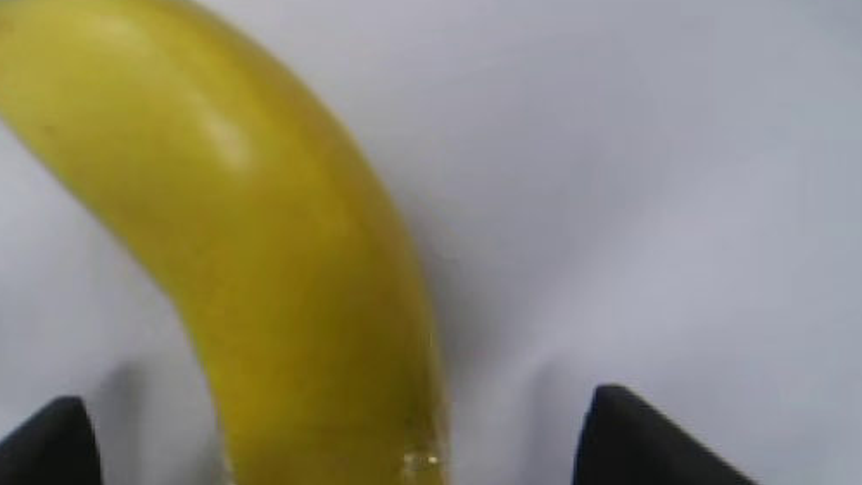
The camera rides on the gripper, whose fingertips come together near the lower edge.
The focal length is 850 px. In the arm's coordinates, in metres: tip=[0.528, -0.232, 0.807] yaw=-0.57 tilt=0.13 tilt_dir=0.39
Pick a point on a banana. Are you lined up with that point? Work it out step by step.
Banana: at (265, 302)
Going straight down, the gripper lands at: (344, 465)
Offset right in the image ≈ -0.010 m
Offset up in the image ≈ 0.027 m
Image right, in the arm's axes = (cos(yaw), sin(yaw)) = (cos(-0.57), sin(-0.57)) = (0.842, -0.540)
Image up, in the arm's axes = (-sin(yaw), cos(yaw)) = (0.540, 0.842)
Move = offset right × image right + offset up × image up = -0.010 × (0.842, -0.540) + 0.027 × (0.540, 0.842) = (0.006, 0.028) m
New position = tip + move = (0.528, -0.232) + (0.006, 0.028) = (0.534, -0.204) m
Length of the move = √(0.006² + 0.028²) = 0.029 m
Lined up (within 0.02 m)? 0.029 ≥ 0.02, so no
